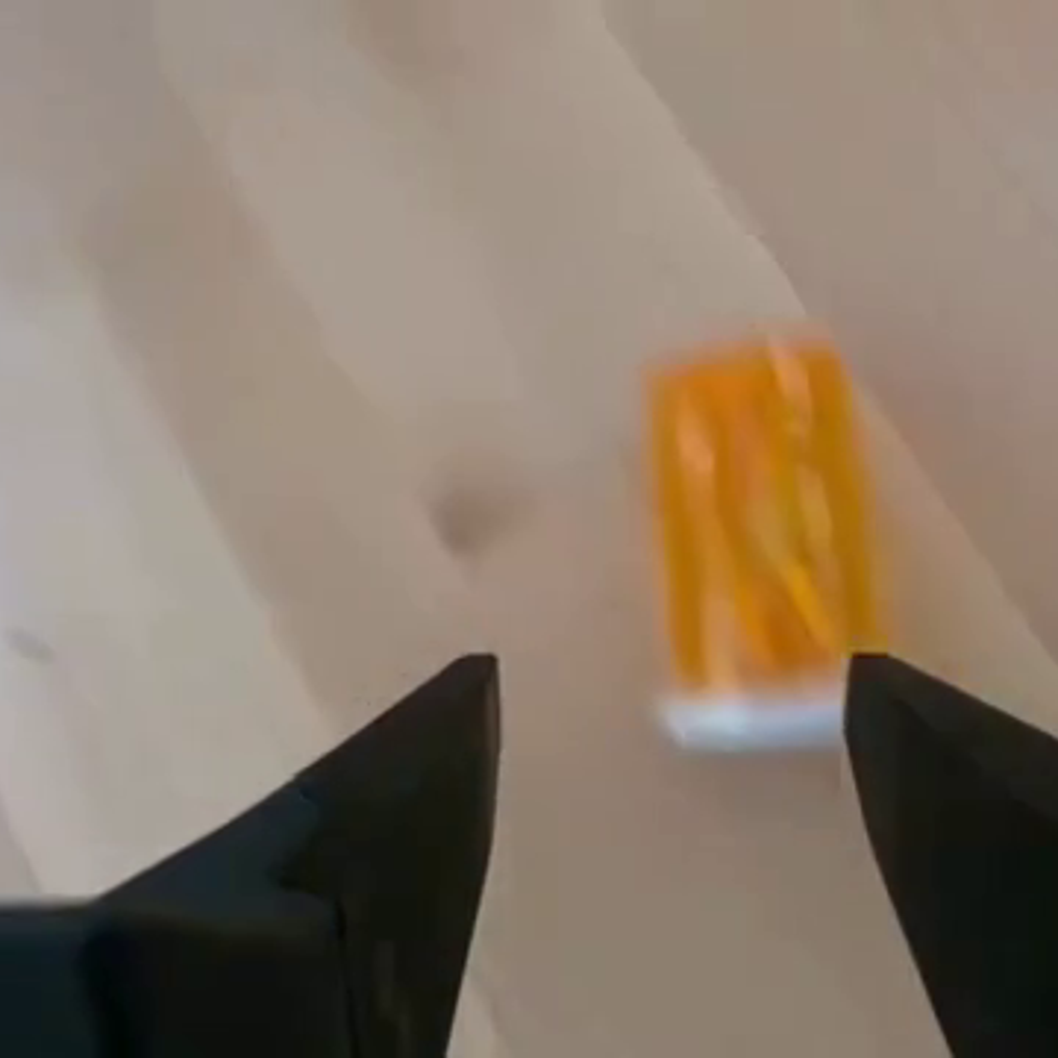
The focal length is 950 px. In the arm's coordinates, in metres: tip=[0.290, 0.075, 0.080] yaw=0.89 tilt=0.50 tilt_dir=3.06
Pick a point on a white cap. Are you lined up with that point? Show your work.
White cap: pixel (759, 715)
Spot straight below the gripper: (758, 655)
Offset right in the picture: about 0.000 m
Offset up in the picture: about -0.010 m
Picture right, in the arm's axes = (cos(yaw), sin(yaw)) = (cos(0.89), sin(0.89)) = (0.629, 0.777)
Picture up, in the arm's axes = (-sin(yaw), cos(yaw)) = (-0.777, 0.629)
Move = offset right * picture right + offset up * picture up = 0.000 * (0.629, 0.777) + (-0.010) * (-0.777, 0.629) = (0.008, -0.006) m
Goal = tip + move = (0.290, 0.075) + (0.008, -0.006) = (0.298, 0.069) m
Length of the move = sqrt(0.008^2 + (-0.006)^2) = 0.010 m
Lined up (within 0.02 m)? 0.010 < 0.02, so yes
